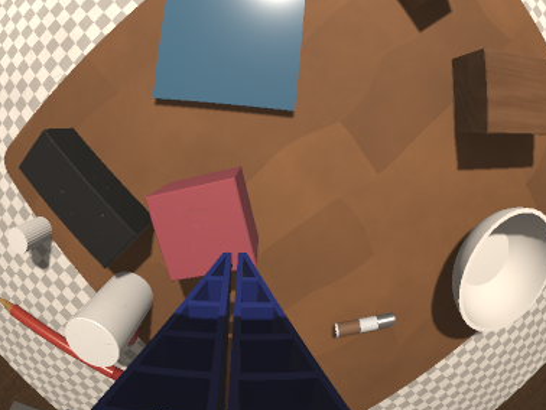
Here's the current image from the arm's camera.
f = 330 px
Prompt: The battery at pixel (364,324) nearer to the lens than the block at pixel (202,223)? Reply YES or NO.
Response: NO

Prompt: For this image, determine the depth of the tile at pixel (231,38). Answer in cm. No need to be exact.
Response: 18 cm

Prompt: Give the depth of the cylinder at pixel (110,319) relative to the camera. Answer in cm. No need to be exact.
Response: 16 cm

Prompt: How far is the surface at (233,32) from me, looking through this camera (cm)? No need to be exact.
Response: 18 cm

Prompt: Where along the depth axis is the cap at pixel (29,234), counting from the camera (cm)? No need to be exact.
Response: 18 cm

